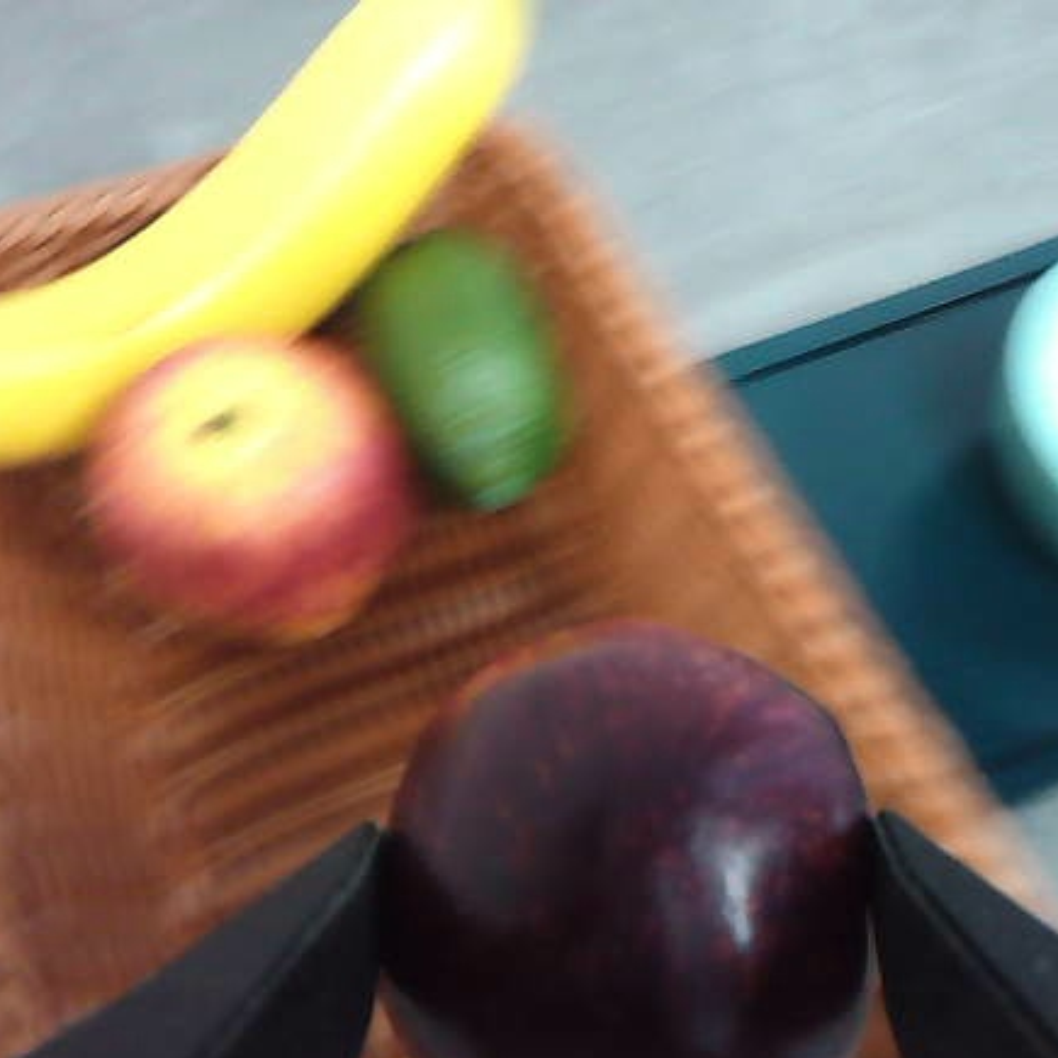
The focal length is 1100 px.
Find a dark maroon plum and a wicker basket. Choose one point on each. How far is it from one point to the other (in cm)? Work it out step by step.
Dark maroon plum: at (626, 954), depth ≈ 10.1 cm
Wicker basket: at (122, 772), depth ≈ 27.1 cm
Gap across the image ≈ 12.4 cm
Depth gap = 27.1 - 10.1 = 17.0 cm
Total distance = sqrt(gap across the image^2 + depth gap^2) = sqrt(12.4^2 + 17.0^2) = 21.0 cm
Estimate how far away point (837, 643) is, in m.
0.256
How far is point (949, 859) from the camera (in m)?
0.109
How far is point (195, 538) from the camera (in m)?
0.249
